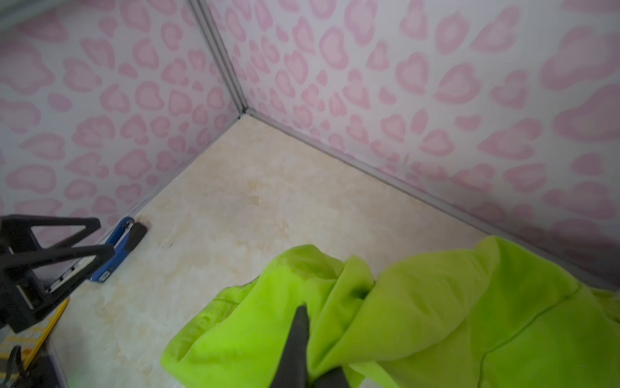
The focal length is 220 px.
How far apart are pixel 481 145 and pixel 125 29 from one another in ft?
2.495

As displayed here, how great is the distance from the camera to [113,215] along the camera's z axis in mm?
632

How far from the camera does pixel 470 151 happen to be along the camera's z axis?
383mm

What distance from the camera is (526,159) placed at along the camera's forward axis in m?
0.337

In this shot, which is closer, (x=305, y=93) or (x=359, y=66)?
(x=359, y=66)

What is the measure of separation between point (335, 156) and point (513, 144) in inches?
14.41

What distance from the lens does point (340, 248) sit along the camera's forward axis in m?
0.470

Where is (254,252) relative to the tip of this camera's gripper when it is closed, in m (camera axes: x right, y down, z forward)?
(-0.120, 0.072, 0.399)

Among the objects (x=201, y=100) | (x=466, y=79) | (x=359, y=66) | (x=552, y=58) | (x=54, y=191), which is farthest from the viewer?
(x=201, y=100)

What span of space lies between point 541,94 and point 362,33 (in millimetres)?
262

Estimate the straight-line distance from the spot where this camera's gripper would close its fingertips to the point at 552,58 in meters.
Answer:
0.381

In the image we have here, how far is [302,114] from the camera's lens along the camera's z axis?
2.002ft

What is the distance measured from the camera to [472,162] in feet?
1.285

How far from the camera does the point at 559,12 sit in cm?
22.6

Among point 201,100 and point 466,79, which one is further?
point 201,100

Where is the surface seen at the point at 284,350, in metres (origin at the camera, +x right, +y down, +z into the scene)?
(-0.008, 0.047, 0.070)

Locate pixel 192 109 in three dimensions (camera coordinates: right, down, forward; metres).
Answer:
(-0.357, -0.248, 0.672)

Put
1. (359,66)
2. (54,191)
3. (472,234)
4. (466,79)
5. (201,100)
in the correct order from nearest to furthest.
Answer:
1. (466,79)
2. (359,66)
3. (472,234)
4. (54,191)
5. (201,100)

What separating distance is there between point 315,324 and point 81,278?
0.963 ft

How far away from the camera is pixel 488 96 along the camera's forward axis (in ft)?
1.032

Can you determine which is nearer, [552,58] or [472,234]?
[552,58]

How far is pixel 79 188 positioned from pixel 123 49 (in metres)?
0.339

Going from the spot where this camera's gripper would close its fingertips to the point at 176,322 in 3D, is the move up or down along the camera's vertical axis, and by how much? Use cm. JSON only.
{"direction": "down", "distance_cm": 19.4}

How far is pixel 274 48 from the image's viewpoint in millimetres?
512

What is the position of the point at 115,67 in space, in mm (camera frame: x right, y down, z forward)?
(-444, -274, 501)

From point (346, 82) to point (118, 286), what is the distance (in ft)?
2.178

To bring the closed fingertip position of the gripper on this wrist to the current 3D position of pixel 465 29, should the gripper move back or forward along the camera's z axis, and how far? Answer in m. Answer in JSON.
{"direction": "forward", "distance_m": 0.188}
